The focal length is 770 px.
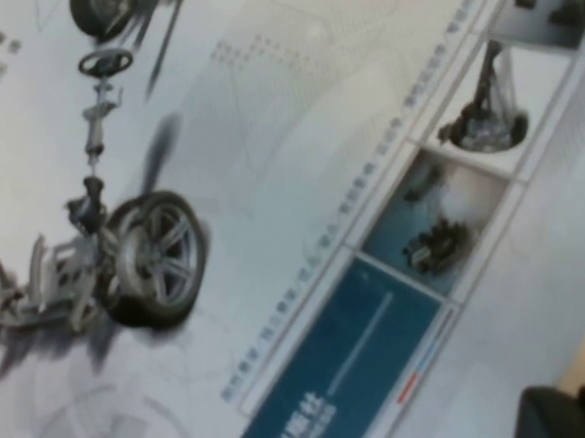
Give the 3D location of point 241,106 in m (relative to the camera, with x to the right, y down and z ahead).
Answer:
(-0.014, -0.030, 0.208)

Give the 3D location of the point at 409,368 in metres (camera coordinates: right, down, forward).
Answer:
(0.025, 0.032, 0.162)

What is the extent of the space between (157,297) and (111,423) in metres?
0.032

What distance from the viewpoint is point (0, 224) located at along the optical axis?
0.217 m

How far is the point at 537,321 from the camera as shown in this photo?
157mm

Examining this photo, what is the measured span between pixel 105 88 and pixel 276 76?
5.1 centimetres

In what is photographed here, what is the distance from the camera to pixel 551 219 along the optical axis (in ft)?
0.531

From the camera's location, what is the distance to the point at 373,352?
0.166 m

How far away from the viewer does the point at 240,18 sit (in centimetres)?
21.4

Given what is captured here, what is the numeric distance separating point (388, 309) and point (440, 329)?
0.012 metres

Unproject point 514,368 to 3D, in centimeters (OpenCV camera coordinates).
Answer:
(4.4, 3.0, 15.5)

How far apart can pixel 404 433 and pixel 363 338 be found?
22 mm

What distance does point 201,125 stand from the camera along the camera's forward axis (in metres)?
0.209

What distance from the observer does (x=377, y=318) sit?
168 millimetres

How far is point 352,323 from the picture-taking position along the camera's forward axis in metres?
0.169

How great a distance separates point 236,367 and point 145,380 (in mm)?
24

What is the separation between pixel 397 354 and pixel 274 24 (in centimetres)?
9.8

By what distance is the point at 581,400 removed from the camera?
0.361 ft
